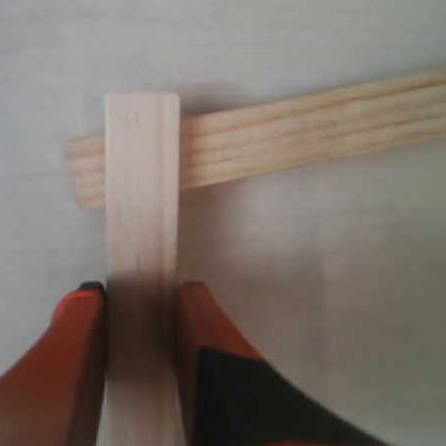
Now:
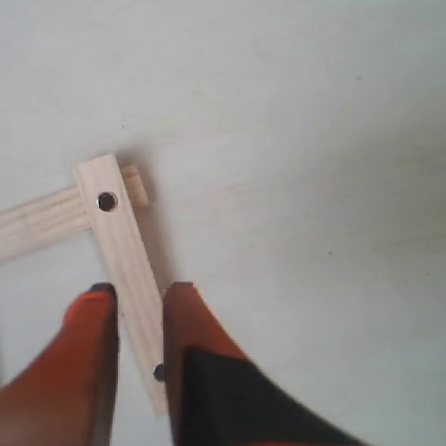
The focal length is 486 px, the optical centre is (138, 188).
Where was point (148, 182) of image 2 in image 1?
out of view
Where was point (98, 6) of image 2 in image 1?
out of view
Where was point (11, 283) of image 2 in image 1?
[252, 211]
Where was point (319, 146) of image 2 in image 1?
out of view
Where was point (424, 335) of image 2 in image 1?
out of view
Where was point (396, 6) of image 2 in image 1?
out of view
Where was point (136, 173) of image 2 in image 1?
out of view
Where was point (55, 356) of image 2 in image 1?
on the gripper
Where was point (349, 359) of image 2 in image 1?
out of view
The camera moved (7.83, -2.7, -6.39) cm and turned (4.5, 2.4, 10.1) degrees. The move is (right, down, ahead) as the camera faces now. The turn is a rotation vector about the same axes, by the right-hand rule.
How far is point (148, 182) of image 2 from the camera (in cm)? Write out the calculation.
Match in image 1: out of view, so can't triangulate
Estimated depth ≈ 20.4 cm
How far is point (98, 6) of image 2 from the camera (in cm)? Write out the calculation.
Match in image 1: out of view, so can't triangulate
Estimated depth ≈ 20.2 cm
